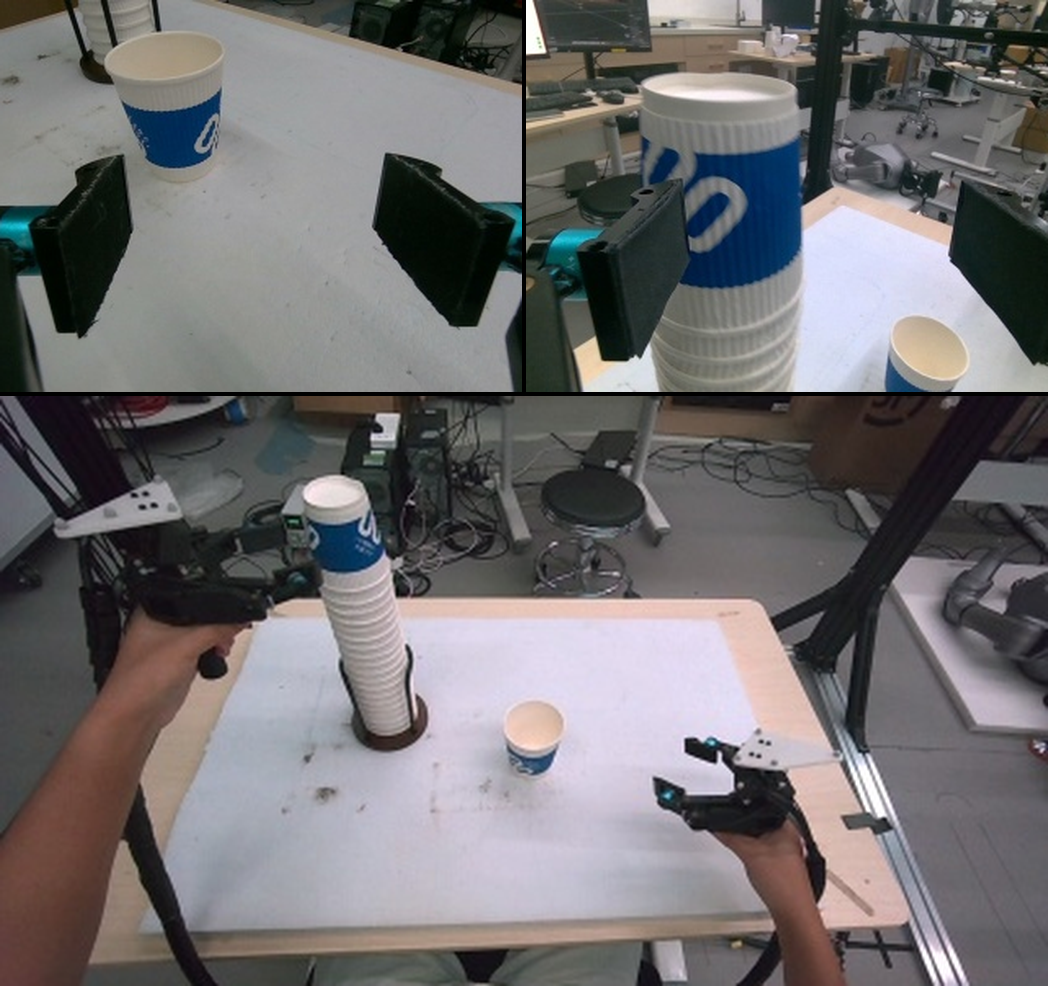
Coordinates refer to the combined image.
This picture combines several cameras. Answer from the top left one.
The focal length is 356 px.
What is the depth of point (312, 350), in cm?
18.2
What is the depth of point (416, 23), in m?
1.522
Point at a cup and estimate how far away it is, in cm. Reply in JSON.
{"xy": [170, 105], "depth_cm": 22.1}
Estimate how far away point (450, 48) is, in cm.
155.3
